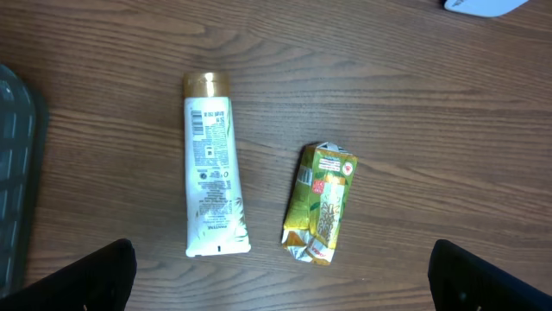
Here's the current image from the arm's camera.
[request] Is nudging the barcode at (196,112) to the left in the camera frame the way to close the gap between it and the gripper?
[reply] No
[request] If you spun the picture half a turn, which of the barcode or the white tube would sit lower in the frame?
[reply] The barcode
[request] In the camera's view, which direction should the gripper travel to get farther from the white tube, right or left?
[reply] Right
